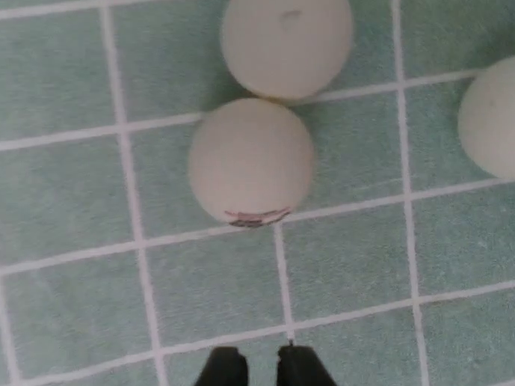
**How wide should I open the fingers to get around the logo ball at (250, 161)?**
40mm

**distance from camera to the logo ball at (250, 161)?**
213mm

